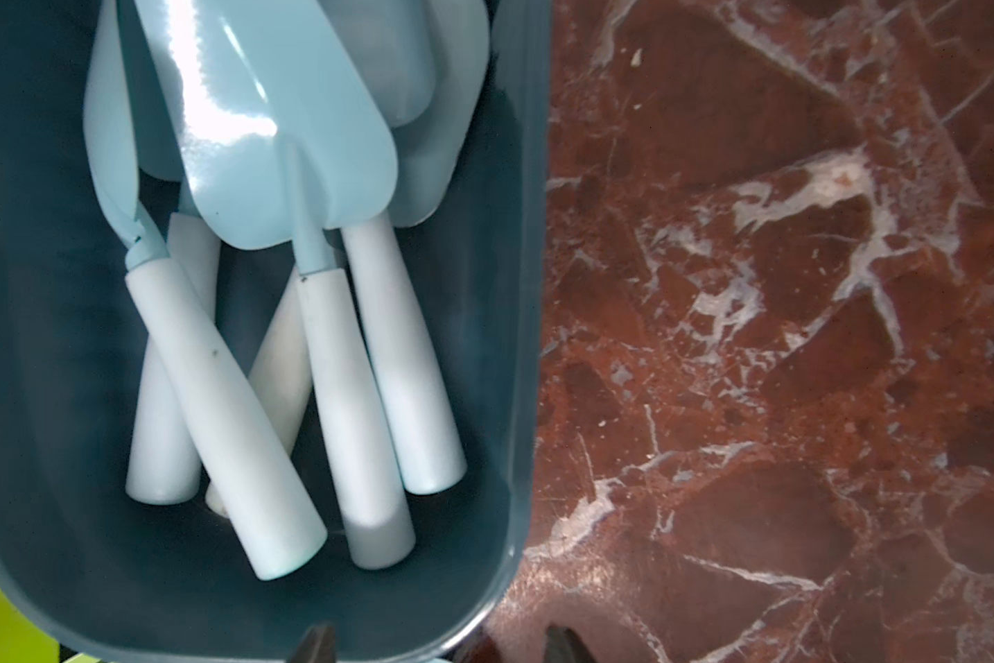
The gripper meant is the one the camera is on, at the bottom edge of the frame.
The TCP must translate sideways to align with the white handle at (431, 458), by 0.004 m to the left.
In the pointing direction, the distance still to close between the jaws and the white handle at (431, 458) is 0.078 m.
